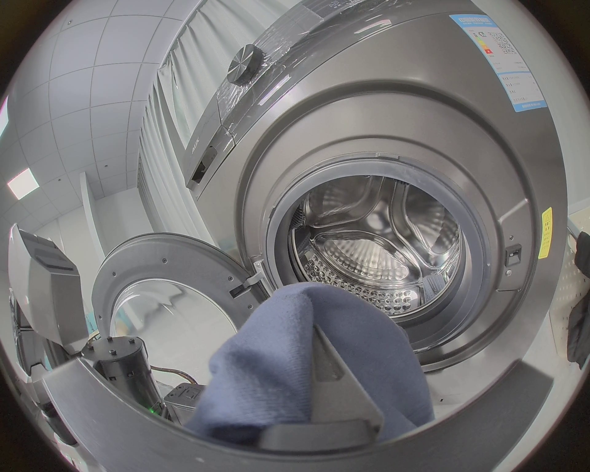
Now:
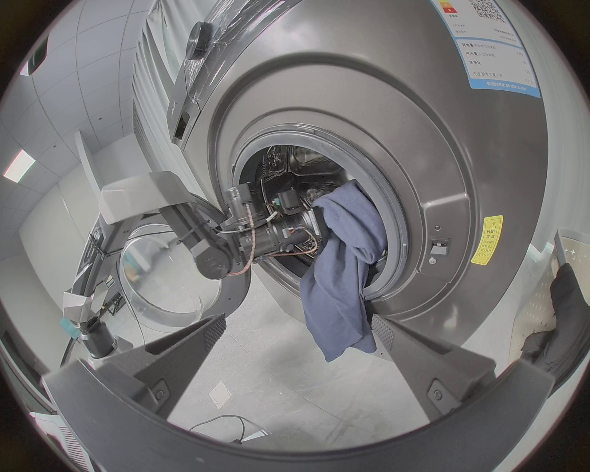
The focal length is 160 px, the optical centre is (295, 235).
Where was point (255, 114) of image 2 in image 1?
[313, 144]
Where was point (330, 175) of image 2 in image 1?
[353, 223]
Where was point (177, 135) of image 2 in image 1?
[195, 179]
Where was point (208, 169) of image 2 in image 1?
[232, 216]
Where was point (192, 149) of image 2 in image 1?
[213, 193]
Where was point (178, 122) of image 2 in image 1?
[198, 163]
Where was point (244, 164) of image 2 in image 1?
[292, 203]
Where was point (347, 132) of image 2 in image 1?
[429, 158]
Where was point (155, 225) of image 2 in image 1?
[160, 280]
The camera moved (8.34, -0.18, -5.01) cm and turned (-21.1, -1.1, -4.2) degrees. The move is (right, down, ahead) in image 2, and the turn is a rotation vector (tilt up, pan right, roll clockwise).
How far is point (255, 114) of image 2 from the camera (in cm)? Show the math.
Same point in image 1: (313, 144)
Lens distortion: too large to triangulate
Depth ≈ 16.8 cm
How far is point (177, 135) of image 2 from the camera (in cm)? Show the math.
Same point in image 1: (195, 179)
Lens distortion: too large to triangulate
Depth ≈ 29.1 cm
